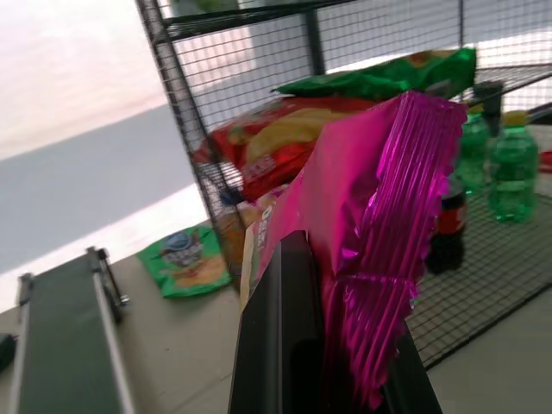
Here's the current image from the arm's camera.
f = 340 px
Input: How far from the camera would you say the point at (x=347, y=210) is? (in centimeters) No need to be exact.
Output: 7 centimeters
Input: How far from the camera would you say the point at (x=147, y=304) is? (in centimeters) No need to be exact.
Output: 52 centimeters
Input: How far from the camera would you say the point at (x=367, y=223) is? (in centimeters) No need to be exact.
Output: 6 centimeters
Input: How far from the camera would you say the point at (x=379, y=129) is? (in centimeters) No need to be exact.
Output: 7 centimeters
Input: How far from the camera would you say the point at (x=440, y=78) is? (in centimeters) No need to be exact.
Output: 31 centimeters
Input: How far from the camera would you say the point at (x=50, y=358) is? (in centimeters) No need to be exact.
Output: 36 centimeters
